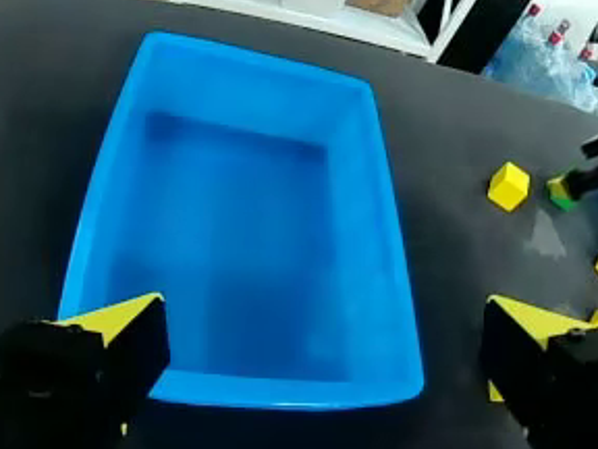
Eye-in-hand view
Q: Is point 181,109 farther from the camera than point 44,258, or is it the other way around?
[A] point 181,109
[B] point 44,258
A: [A]
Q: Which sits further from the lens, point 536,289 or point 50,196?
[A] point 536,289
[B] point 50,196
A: [A]
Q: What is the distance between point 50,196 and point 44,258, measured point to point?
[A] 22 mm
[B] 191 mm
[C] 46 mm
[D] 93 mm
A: [C]
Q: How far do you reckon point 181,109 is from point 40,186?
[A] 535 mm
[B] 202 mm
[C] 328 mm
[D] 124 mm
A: [D]
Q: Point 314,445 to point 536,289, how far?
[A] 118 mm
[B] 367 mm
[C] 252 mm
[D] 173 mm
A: [C]
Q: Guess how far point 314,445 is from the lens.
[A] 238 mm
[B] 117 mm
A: [A]
